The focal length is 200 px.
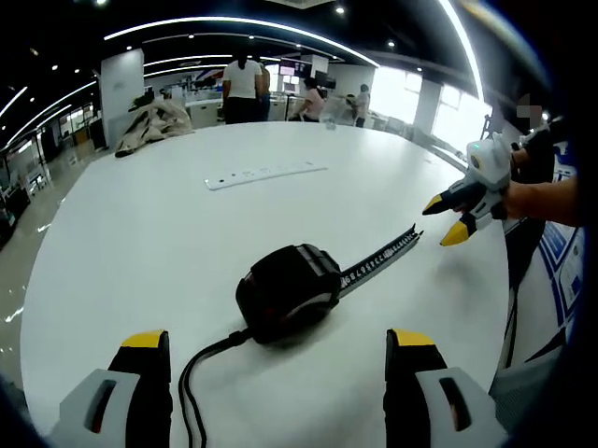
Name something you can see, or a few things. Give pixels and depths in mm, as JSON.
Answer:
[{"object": "case", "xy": [288, 290], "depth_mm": 123}]

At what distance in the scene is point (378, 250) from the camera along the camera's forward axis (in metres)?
0.255

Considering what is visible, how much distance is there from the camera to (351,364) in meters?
0.154

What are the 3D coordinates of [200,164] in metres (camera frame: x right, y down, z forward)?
(-0.216, -0.179, 0.436)

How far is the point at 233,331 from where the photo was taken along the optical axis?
0.559 ft

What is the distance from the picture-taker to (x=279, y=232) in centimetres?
28.1

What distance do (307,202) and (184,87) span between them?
6057 mm

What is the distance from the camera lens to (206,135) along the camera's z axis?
64.7cm

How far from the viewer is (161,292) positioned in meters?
0.186

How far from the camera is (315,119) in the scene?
9.092 feet

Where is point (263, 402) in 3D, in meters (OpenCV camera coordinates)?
(-0.020, 0.140, 0.123)

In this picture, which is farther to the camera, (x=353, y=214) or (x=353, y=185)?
(x=353, y=185)

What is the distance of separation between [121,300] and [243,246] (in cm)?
17.6

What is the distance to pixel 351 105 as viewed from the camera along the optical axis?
2940 mm

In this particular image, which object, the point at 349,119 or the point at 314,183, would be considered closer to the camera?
the point at 314,183

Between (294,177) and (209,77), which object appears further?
(209,77)

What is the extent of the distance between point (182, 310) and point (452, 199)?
1.365 feet

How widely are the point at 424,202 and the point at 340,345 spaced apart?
0.468 meters
